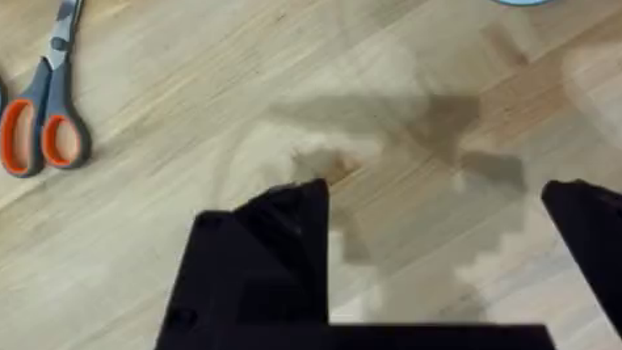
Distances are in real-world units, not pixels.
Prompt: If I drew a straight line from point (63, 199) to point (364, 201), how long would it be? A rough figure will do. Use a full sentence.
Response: A straight line from point (63, 199) to point (364, 201) would be 26 cm long.

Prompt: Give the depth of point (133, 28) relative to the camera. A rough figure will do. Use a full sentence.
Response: Looking through the camera, point (133, 28) is about 42 cm away.

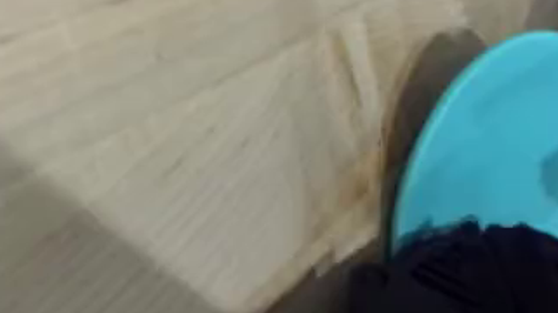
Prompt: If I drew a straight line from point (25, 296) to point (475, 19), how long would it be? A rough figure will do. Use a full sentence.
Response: A straight line from point (25, 296) to point (475, 19) would be 18 cm long.

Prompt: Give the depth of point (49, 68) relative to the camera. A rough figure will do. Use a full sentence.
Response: Looking through the camera, point (49, 68) is about 10 cm away.

